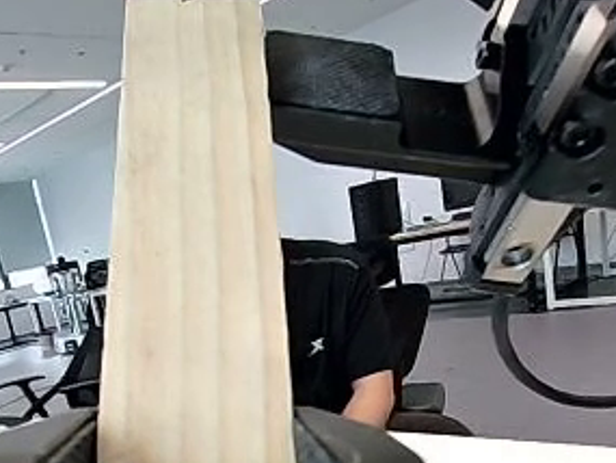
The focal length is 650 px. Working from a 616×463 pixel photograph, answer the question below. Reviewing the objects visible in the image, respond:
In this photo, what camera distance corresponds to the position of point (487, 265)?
18.5 centimetres

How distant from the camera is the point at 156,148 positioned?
121 mm

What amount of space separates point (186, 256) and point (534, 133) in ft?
0.29

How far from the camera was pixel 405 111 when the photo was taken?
16.7 centimetres

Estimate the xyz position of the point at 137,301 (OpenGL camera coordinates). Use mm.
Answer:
(-27, -10, -101)

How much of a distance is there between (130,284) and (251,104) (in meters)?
0.04

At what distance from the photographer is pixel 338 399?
1.25 metres

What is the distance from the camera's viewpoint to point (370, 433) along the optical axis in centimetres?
8.1

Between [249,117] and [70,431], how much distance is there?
7.0 centimetres

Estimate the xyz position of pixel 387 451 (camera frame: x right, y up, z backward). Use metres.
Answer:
(0.010, -0.025, -0.075)

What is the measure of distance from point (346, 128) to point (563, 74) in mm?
43

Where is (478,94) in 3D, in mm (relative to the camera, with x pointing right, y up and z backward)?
(39, 30, -176)

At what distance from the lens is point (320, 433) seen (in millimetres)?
81

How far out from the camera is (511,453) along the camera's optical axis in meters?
0.71

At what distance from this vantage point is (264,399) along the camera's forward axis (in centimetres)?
9.3

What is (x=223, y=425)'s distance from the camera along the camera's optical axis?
89mm
